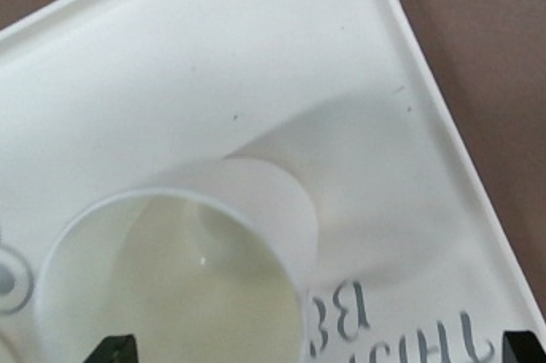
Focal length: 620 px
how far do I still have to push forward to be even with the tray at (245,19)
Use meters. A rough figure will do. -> 0.08 meters
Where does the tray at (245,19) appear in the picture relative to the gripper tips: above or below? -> above
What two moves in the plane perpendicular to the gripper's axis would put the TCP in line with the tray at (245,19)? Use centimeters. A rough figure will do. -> 3 centimeters to the left, 9 centimeters up
